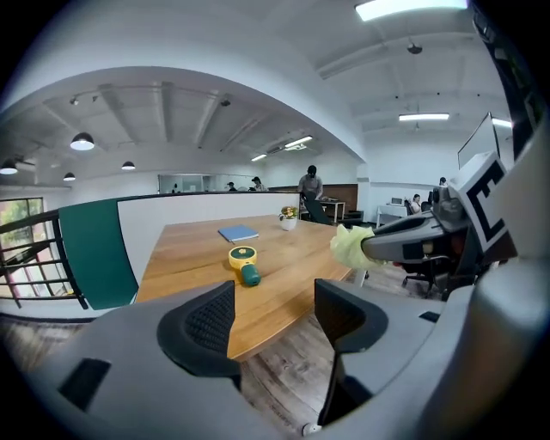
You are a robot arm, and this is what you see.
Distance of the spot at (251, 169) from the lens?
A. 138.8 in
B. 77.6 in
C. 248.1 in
C
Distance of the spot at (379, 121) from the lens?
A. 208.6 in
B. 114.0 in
B
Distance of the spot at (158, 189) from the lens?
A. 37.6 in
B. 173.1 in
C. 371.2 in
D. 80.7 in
B
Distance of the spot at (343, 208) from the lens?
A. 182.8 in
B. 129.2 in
A
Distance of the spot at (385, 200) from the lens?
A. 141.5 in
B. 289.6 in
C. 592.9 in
A
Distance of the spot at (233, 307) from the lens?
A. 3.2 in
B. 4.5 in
A
